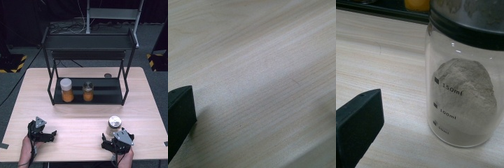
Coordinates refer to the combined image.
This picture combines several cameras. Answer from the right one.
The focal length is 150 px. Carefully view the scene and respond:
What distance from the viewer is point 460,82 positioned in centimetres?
6.9

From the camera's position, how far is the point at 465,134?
97mm

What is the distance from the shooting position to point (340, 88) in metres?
0.166

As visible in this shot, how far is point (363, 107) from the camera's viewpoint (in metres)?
0.072

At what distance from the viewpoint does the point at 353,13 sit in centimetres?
29.8

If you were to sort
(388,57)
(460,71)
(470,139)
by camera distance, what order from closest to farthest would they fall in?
(460,71) → (470,139) → (388,57)

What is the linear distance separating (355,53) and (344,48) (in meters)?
0.020

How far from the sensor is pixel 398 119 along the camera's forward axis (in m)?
0.135

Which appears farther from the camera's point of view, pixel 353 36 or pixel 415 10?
pixel 415 10

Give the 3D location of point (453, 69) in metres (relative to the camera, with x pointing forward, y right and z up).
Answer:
(0.068, 0.016, 0.007)

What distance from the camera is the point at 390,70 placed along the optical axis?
182 mm

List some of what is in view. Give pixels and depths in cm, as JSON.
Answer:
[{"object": "jar", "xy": [469, 91], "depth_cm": 7.1}]

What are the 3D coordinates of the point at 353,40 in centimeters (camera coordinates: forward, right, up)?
(23.0, -9.3, 6.1)

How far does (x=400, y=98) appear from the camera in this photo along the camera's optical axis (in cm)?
15.2

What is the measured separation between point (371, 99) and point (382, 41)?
0.540 ft

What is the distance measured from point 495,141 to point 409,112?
76 mm

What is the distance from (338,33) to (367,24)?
46 millimetres

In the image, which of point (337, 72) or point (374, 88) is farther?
point (337, 72)
